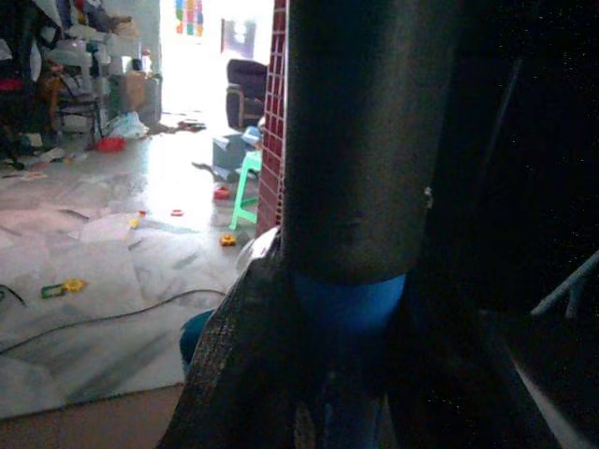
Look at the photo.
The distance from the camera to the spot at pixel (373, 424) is 8.2 cm.
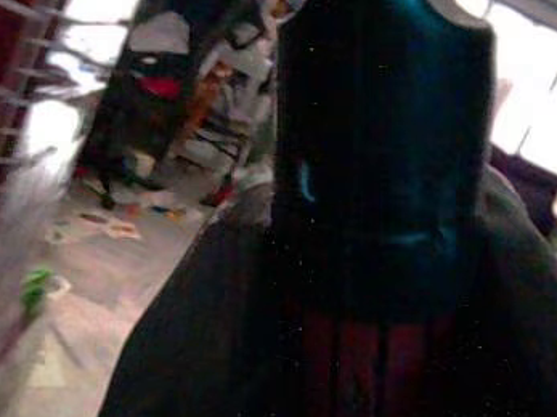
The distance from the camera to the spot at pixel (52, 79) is 39.6 cm.
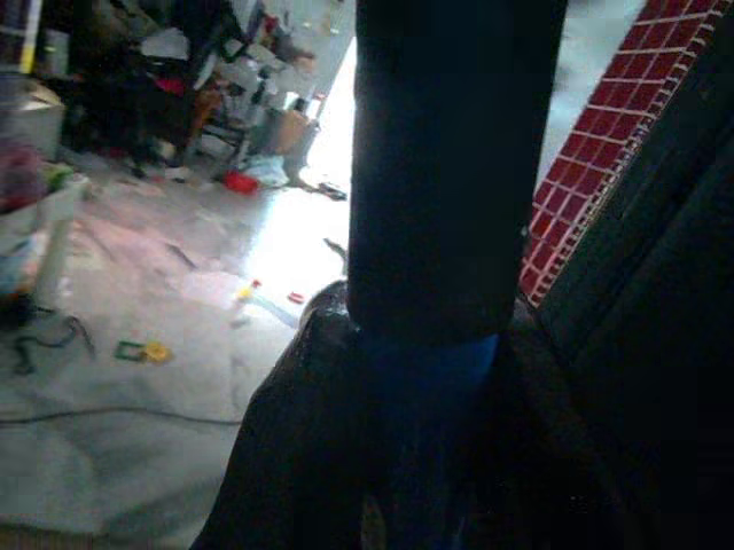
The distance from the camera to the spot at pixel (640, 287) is 74.1 cm.
